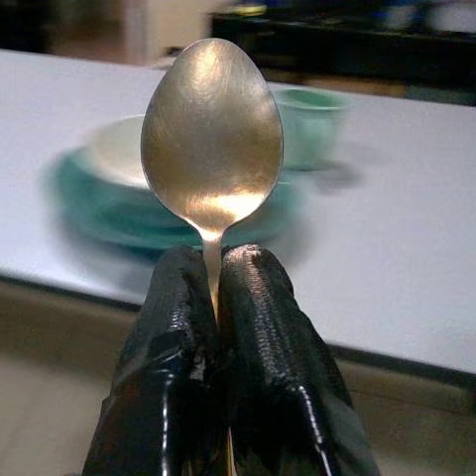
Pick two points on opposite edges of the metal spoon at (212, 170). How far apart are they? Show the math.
True size ~ 4.4 cm
Opposite edges: (141, 135), (267, 197)
Apparent size = sqrt((267 - 141)**2 + (197 - 135)**2) = 140 px
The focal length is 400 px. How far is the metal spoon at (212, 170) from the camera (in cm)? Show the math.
Distance = focal length * true size / apparent size = 400 * 4.4 / 140 = 12.6 cm
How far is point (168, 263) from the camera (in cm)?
7.9
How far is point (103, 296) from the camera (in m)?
0.274
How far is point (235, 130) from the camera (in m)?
0.115
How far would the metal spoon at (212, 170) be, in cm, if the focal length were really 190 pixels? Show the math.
Distance = focal length * true size / apparent size = 190 * 4.4 / 140 = 6.0 cm
